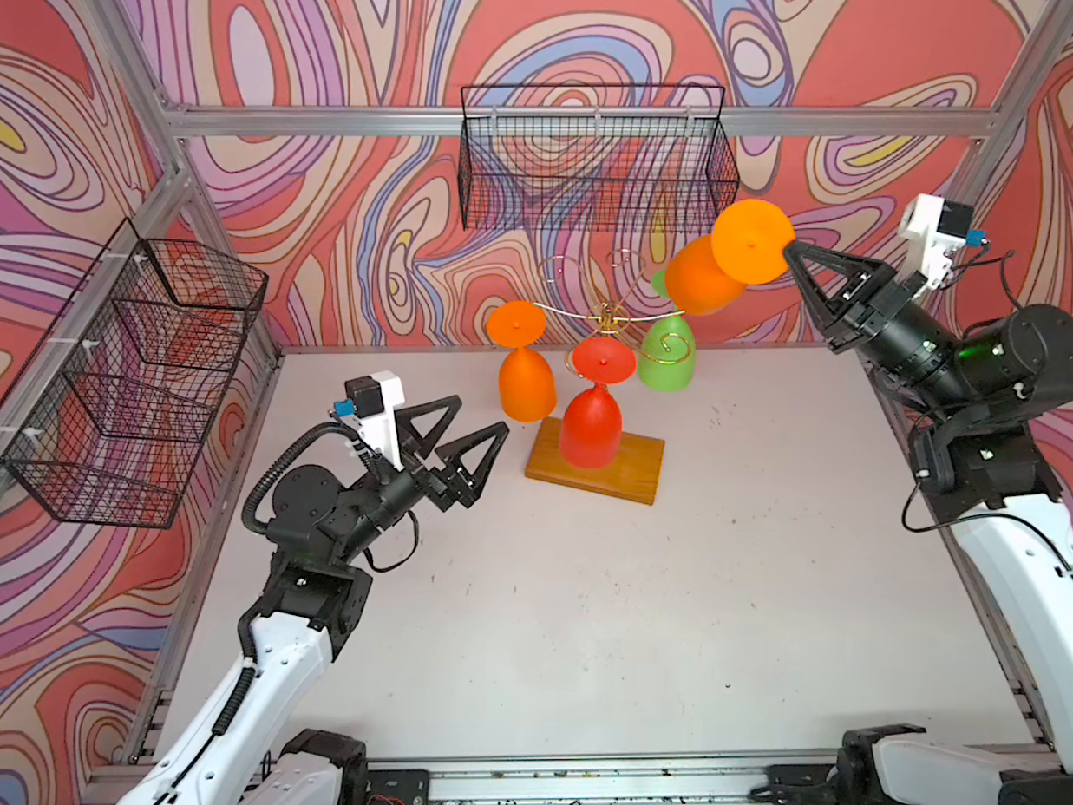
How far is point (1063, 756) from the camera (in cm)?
42.2
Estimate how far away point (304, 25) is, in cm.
85.2
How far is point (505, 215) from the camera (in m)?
1.070
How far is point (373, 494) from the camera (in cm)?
61.2
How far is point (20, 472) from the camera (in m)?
0.627
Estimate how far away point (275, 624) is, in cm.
53.9
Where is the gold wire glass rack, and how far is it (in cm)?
(624, 268), 116.0 cm
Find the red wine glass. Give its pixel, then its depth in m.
(591, 418), 0.799 m
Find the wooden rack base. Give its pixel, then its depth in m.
(636, 472), 1.043 m
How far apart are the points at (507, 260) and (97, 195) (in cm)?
59.9
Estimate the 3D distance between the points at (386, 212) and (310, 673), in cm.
77.0
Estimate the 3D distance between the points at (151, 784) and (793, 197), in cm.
110.2
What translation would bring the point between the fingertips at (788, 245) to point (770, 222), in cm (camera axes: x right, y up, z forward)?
-1.7, 2.0, -0.2
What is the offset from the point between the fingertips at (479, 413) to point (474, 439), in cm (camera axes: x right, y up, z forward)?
0.2, -2.5, -6.2
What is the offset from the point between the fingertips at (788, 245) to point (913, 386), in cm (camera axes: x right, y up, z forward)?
9.3, -12.6, -3.1
